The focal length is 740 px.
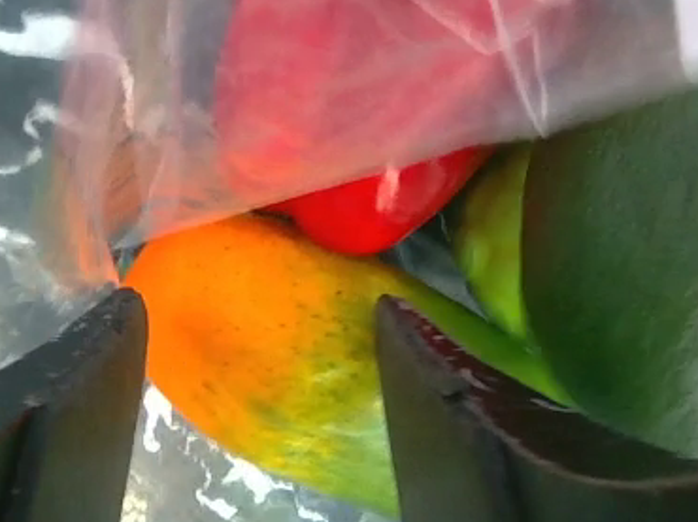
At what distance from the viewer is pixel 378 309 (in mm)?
150

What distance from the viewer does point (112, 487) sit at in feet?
0.400

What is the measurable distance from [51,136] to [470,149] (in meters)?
0.106

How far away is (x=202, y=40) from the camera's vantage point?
187 mm

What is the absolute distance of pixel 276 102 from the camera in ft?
0.613

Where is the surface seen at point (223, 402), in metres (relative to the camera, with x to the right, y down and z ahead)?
(-0.028, 0.031, 0.161)

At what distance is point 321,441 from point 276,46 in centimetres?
9.8

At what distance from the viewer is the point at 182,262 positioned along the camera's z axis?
0.162m

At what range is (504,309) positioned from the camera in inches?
6.52

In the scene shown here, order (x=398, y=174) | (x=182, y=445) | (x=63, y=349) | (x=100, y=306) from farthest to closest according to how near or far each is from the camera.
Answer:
(x=182, y=445) > (x=398, y=174) > (x=100, y=306) > (x=63, y=349)

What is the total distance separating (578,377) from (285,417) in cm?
6.0

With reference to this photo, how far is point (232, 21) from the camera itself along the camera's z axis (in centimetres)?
18.6

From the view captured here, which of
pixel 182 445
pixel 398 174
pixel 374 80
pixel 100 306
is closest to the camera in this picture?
pixel 100 306

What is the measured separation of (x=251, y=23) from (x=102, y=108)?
0.045m

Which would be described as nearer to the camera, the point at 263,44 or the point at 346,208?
the point at 346,208

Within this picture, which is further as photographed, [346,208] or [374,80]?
[374,80]

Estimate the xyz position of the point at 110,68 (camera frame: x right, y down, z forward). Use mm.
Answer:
(-62, -50, 184)

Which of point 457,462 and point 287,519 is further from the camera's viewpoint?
point 287,519

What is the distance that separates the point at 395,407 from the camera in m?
0.136

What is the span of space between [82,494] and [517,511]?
6.0cm

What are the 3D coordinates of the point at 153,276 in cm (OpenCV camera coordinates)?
(-4.4, 0.3, 16.4)

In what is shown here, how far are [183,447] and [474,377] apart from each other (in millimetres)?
137

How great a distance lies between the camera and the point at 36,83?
17.9cm
